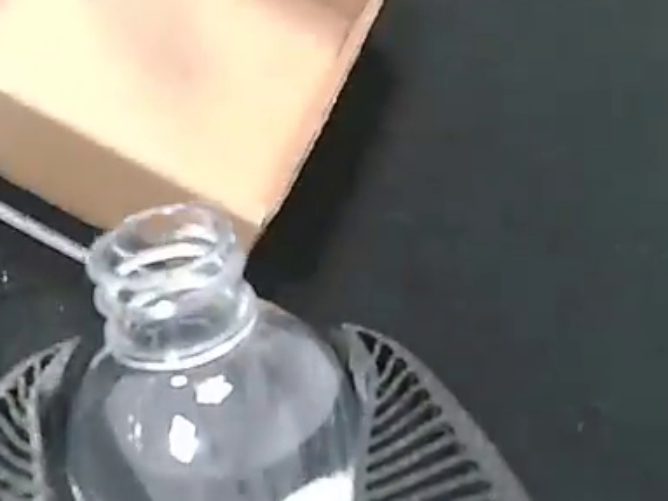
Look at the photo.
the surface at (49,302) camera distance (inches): 10
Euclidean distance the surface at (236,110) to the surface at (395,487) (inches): 9
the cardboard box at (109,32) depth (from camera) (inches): 12
